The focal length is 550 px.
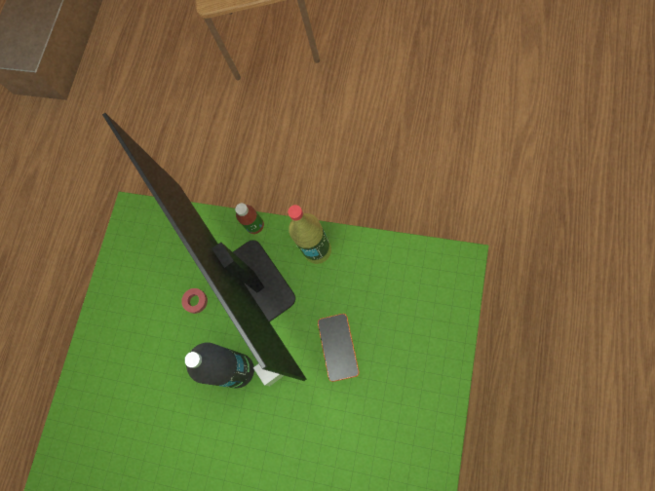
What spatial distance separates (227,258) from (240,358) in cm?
26.2

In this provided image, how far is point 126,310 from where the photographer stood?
150.7cm

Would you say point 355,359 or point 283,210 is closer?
point 355,359

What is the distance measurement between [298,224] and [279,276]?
0.896 ft

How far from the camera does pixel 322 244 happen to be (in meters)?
1.352

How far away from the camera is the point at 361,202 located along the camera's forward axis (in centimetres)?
233.5

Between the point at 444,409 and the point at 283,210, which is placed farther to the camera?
the point at 283,210

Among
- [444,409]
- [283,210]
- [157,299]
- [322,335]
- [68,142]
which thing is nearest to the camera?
[444,409]

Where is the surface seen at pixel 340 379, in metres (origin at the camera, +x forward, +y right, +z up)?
(1.365, 0.033, -0.331)

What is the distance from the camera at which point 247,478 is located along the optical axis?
4.386 feet

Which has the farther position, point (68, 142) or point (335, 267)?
point (68, 142)

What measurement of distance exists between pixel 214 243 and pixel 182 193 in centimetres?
16.7

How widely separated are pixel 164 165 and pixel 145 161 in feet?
4.631

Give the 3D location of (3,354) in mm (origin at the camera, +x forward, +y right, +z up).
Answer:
(2371, -1387, -465)

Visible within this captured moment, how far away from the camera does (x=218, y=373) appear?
1.178 meters

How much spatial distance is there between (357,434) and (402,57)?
1.778m

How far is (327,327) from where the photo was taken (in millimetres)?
1405

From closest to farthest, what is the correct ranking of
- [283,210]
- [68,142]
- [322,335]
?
[322,335] < [283,210] < [68,142]

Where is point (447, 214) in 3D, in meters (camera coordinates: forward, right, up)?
(2.265, 0.493, 0.126)

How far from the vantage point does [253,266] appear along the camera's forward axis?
4.854ft

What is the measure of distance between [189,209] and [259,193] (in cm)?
111.3

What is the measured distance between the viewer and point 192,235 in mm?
1099

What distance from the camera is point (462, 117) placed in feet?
7.807
